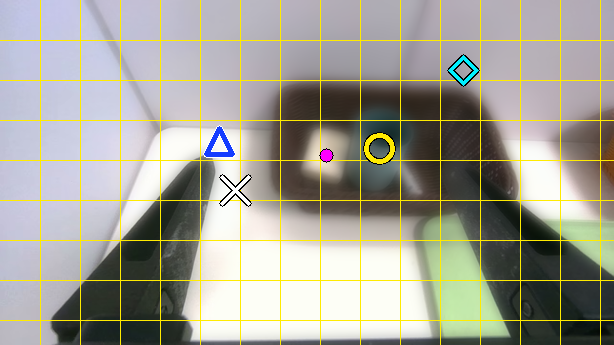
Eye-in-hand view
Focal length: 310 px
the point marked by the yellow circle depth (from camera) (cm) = 39.3
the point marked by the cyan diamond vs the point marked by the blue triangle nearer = point marked by the cyan diamond
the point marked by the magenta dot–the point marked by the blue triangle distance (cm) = 19.6
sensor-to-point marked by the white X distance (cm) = 47.5
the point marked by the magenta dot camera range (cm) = 46.2
